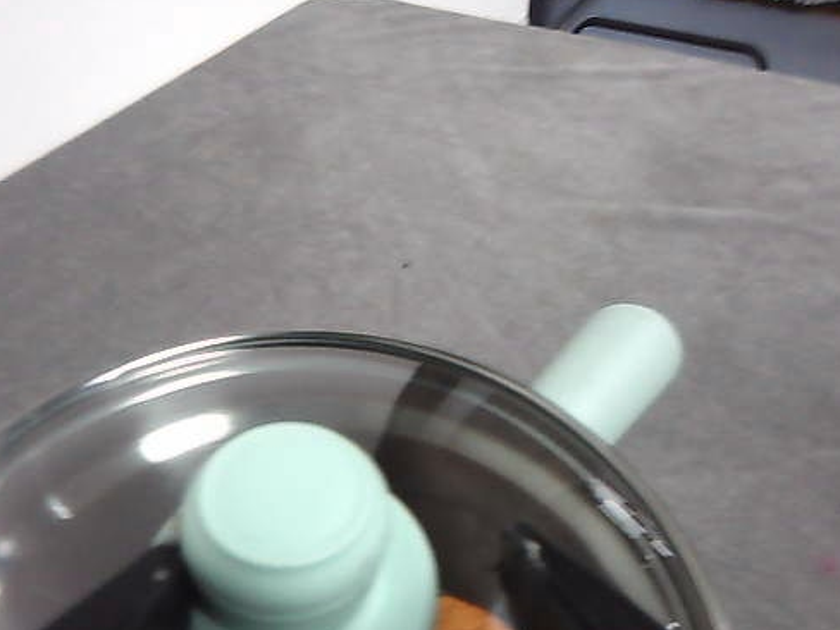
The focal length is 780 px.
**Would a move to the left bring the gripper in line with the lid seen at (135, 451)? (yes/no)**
yes

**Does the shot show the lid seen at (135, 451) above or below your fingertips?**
above

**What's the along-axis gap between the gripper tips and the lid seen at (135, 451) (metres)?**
0.054 m

